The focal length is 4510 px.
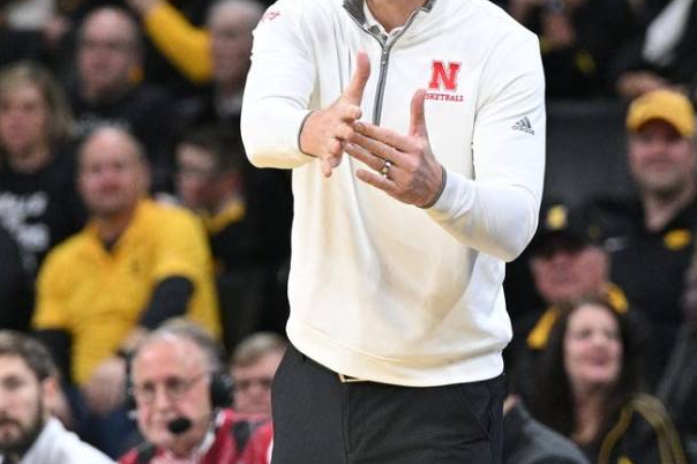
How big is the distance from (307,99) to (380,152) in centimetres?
67

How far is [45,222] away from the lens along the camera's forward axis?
66.3 ft

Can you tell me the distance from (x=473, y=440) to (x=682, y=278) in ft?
31.5

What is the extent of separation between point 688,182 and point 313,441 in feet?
33.6

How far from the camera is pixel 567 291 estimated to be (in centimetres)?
1702

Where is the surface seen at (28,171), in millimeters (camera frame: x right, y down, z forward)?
(-1447, -274, 20389)

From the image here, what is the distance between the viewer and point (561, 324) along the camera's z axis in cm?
1557

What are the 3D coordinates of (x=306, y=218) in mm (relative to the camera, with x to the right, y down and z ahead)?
(-74, -23, 7895)

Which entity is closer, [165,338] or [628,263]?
[165,338]

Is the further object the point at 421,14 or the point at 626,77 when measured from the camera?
the point at 626,77

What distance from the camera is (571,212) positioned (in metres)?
17.3

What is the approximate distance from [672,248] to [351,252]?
9.96 m

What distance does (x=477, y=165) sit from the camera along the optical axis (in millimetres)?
7632

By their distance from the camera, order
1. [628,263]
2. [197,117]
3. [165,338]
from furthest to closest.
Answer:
[197,117] → [628,263] → [165,338]

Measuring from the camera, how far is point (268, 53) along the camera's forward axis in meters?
7.79

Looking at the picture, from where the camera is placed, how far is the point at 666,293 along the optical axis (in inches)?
687

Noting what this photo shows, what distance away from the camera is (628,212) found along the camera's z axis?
61.0 ft

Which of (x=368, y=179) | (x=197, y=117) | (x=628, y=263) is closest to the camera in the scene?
(x=368, y=179)

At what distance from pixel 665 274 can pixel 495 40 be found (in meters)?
9.74

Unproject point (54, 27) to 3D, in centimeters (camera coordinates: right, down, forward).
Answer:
(-150, -105, 2306)

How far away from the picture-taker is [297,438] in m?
7.94

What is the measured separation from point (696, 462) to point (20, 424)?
7.53ft

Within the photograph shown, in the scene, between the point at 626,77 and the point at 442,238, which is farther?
the point at 626,77
